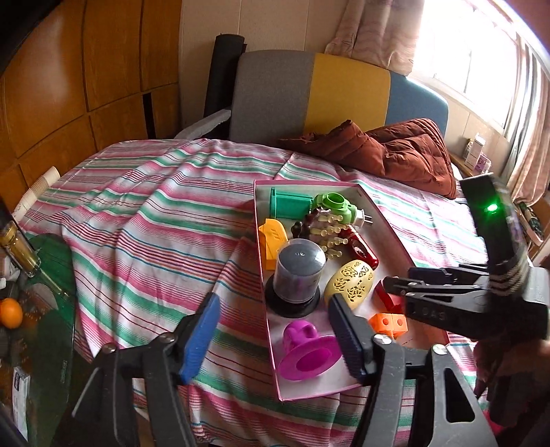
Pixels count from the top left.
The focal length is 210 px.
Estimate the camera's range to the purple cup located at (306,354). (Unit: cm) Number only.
15.0

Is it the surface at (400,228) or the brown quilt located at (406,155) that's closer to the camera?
surface at (400,228)

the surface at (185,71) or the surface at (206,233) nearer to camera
surface at (206,233)

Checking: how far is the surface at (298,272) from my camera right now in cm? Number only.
16.8

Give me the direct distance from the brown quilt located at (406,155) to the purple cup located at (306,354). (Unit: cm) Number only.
53.4

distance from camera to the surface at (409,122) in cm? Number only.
58.3

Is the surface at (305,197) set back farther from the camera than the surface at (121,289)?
Yes.

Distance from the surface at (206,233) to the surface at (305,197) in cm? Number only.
14.8

